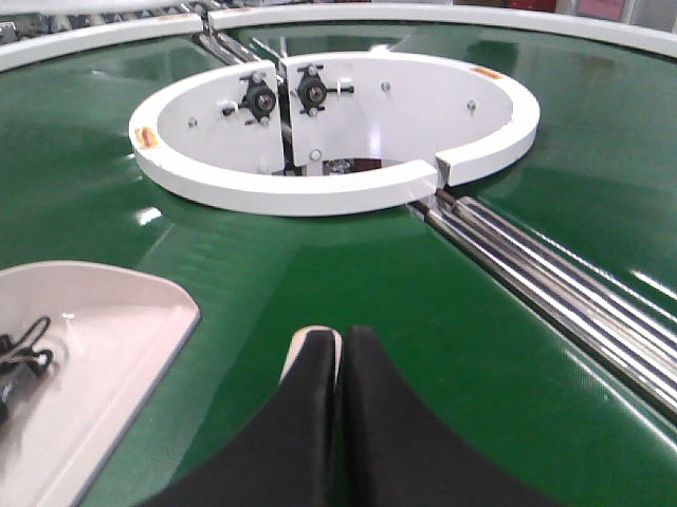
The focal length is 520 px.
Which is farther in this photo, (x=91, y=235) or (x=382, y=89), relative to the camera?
(x=382, y=89)

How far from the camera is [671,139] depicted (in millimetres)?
791

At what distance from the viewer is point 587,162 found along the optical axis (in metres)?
0.732

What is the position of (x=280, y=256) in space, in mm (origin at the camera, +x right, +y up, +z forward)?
(-61, -20, 556)

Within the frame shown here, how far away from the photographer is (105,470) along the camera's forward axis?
356 mm

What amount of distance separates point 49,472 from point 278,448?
0.362 meters

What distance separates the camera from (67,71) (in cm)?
115.4

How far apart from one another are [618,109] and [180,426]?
865 millimetres

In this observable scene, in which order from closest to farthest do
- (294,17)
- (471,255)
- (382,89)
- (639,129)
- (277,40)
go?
(471,255), (639,129), (382,89), (277,40), (294,17)

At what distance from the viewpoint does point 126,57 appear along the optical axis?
4.055 ft

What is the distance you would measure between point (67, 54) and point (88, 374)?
1099 millimetres

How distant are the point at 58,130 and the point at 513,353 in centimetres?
79.2

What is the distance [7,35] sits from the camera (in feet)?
5.178

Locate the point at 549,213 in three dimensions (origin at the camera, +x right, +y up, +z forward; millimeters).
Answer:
(250, 28, 623)

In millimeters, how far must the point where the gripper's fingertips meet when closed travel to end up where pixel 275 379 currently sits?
314

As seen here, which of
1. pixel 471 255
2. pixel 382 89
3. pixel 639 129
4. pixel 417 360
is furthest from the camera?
pixel 382 89

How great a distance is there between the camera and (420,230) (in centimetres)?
59.1

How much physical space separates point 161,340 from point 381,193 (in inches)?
11.54

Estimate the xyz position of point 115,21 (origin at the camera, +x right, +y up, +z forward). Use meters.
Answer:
(-0.740, 0.721, 1.753)

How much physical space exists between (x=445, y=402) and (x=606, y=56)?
1.071 m

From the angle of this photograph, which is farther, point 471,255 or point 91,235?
point 91,235

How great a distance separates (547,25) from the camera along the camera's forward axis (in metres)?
1.358

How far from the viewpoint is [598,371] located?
1.368 ft

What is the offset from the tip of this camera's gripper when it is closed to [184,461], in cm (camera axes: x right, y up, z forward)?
(-10.5, -12.3, 24.1)

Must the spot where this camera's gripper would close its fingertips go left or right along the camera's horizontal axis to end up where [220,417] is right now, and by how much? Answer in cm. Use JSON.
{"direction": "left", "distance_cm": 8.7}

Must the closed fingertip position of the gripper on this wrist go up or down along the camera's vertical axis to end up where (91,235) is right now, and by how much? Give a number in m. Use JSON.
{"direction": "up", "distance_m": 0.033}
